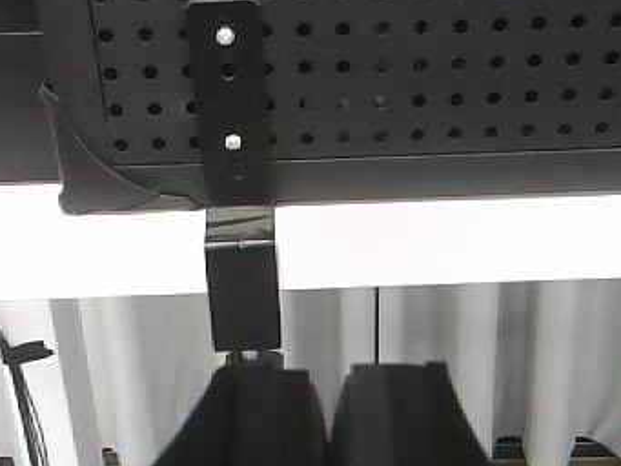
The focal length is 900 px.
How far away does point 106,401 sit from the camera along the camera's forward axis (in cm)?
136.4

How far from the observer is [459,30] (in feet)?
1.20

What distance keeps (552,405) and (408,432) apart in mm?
1290

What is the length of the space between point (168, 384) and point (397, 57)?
3.477 ft

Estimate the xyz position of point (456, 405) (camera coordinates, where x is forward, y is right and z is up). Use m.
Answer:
(0.111, 0.018, -0.021)

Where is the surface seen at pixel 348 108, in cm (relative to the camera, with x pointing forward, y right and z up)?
(37.9, 1.6, 5.3)

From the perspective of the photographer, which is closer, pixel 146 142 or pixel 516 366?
pixel 146 142

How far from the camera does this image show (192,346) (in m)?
1.33

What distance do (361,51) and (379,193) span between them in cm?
6.7

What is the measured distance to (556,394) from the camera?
1.31 meters

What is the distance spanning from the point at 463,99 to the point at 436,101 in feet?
0.04

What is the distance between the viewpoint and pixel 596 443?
1451 mm

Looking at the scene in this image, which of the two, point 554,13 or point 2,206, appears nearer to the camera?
point 554,13

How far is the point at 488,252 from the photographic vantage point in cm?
38.9

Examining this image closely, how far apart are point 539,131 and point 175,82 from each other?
6.18 inches

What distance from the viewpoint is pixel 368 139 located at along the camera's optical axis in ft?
1.27

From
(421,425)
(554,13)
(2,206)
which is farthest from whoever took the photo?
(2,206)

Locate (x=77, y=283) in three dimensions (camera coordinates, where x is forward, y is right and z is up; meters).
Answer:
(0.389, -0.100, -0.021)

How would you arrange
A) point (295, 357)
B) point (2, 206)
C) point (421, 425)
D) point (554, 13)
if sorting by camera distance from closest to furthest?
point (421, 425) → point (554, 13) → point (2, 206) → point (295, 357)

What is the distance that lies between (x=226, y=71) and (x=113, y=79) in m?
0.05

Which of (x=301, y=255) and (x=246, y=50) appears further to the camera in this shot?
(x=301, y=255)

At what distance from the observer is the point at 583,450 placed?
144.6cm

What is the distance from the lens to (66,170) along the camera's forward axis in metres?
0.39
